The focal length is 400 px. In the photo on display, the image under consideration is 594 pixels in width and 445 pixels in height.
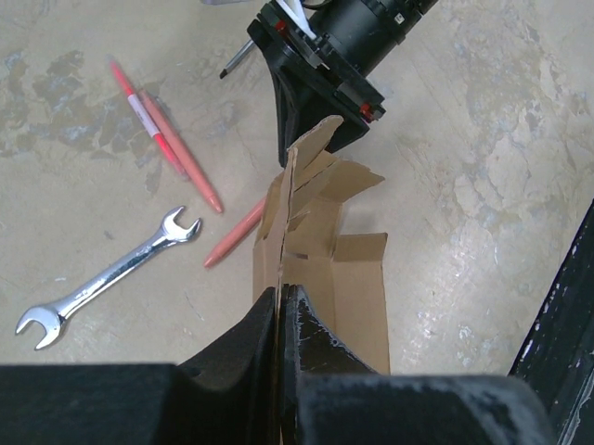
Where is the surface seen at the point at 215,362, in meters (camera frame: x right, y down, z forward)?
(-0.016, 0.028, 0.080)

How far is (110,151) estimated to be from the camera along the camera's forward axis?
380 mm

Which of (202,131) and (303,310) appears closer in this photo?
(303,310)

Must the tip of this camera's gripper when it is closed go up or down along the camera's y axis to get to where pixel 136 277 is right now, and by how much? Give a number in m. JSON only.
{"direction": "down", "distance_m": 0.023}

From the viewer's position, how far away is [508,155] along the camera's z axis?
41.2cm

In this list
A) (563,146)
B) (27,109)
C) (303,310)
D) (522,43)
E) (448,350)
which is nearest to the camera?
(303,310)

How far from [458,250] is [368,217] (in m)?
0.094

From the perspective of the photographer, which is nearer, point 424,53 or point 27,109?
point 27,109

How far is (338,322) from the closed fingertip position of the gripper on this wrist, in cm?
21.8

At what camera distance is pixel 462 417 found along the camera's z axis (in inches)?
1.24

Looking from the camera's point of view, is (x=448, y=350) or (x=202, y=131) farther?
(x=202, y=131)

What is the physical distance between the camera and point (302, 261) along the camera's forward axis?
35.2cm

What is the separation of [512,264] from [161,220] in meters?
0.339

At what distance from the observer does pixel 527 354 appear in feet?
1.179

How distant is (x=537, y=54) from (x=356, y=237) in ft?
1.037

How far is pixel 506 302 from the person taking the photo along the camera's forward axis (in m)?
0.373

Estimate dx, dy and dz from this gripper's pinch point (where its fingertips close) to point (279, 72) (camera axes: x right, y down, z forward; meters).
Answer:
(-0.007, -0.122, 0.108)

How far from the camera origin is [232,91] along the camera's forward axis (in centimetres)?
40.5

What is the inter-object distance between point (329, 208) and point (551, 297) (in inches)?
9.20

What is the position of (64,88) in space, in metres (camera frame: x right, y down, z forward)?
(-0.227, -0.131, 0.392)

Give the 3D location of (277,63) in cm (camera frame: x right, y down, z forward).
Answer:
(-1.2, -10.0, 25.1)

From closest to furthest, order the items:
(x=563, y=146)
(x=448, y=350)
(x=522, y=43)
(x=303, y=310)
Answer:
1. (x=303, y=310)
2. (x=448, y=350)
3. (x=563, y=146)
4. (x=522, y=43)

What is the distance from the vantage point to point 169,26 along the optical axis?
419mm

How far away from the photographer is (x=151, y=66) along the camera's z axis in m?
0.405

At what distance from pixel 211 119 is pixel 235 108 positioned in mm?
27

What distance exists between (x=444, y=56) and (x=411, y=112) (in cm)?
8.4

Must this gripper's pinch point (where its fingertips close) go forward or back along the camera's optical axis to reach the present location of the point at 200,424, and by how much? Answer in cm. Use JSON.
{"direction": "back", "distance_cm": 9.9}
